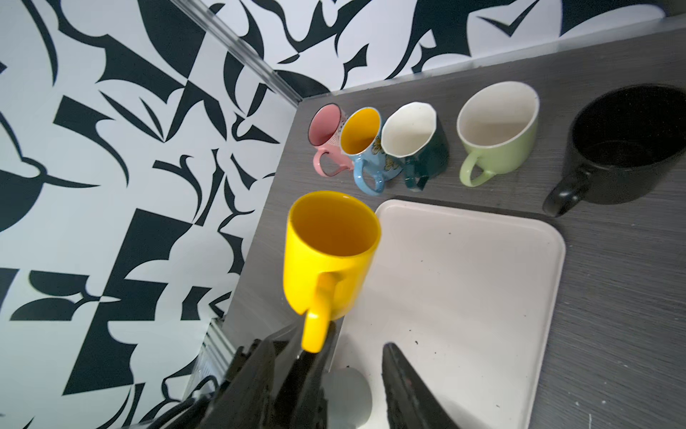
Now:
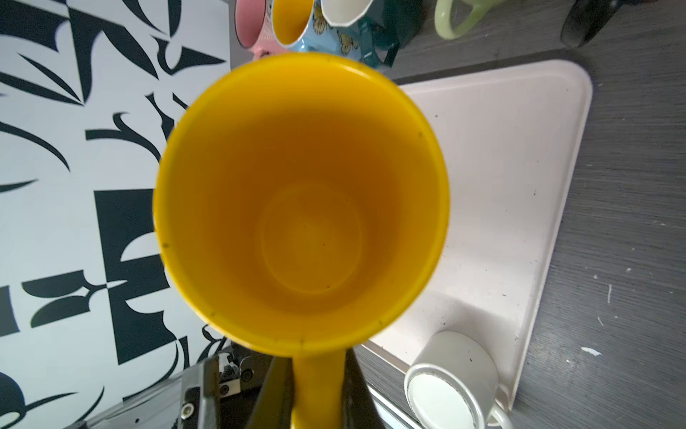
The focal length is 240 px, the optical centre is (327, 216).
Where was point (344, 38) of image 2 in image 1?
[389, 160]
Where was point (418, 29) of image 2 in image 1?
[443, 171]
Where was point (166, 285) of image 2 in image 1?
[152, 318]
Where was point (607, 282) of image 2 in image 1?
[587, 411]
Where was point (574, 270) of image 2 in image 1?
[559, 394]
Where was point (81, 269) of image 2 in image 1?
[88, 274]
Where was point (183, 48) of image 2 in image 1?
[252, 126]
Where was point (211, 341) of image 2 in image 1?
[165, 399]
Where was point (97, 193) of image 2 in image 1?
[137, 211]
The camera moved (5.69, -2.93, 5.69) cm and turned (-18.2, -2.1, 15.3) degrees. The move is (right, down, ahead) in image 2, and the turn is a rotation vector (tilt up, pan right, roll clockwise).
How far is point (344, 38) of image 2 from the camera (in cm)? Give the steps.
Match in image 1: (389, 160)
Lens distortion: small, but non-square pixels can throw off triangulation
Estimated depth ≈ 31.3 cm
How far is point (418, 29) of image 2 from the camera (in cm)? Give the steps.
Match in image 1: (443, 171)
Lens distortion: small, but non-square pixels can throw off triangulation
Estimated depth ≈ 29.9 cm
